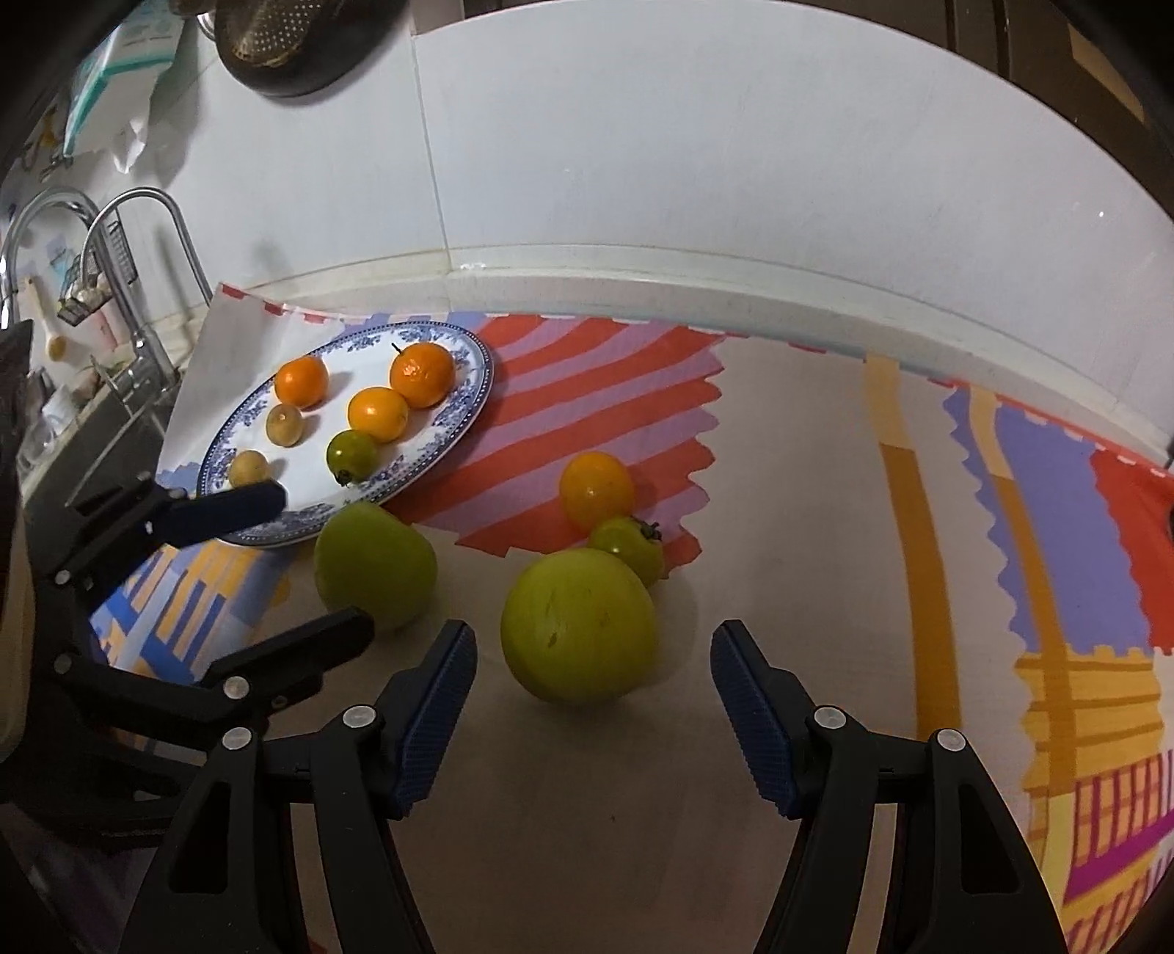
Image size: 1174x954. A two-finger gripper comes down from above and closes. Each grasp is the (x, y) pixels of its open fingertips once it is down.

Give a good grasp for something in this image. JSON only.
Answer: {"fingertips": [[478, 668], [682, 627]]}

